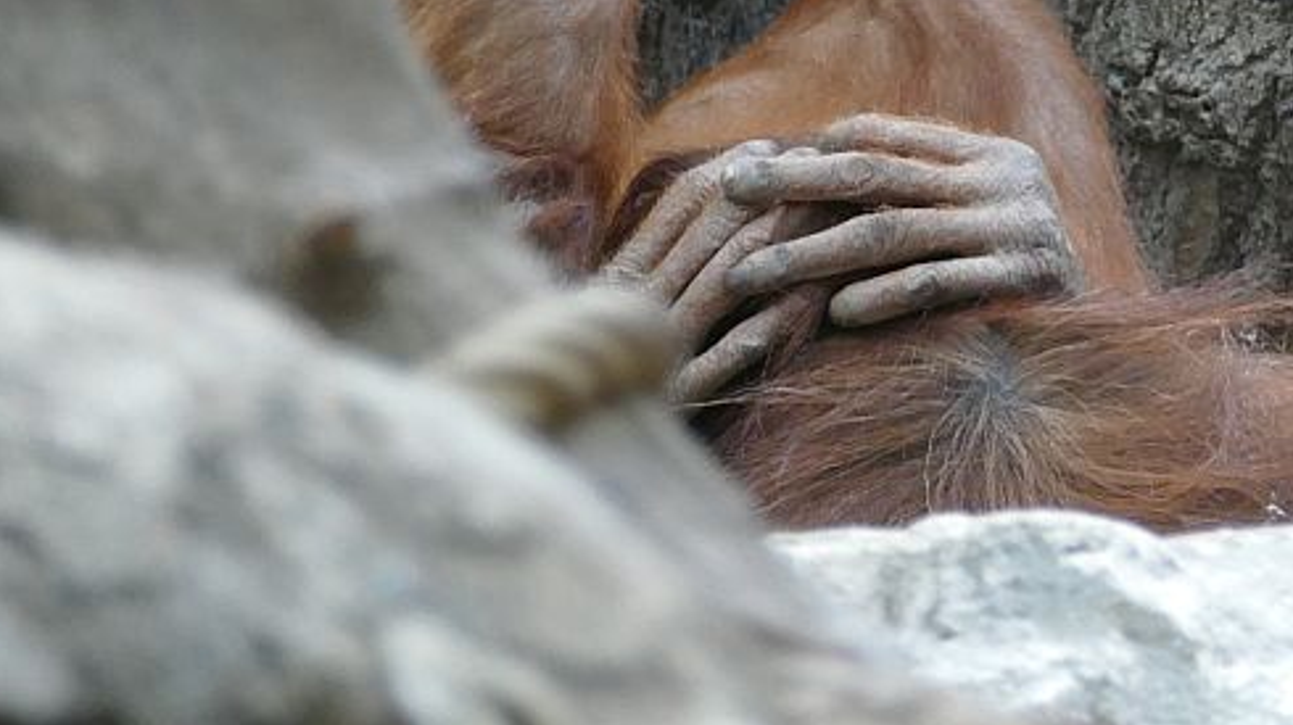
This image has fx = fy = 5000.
How far into the scene is the thick rope near (566, 357), counting from the camera? In feet, please. A rough figure will do. Digits only.
Answer:
7
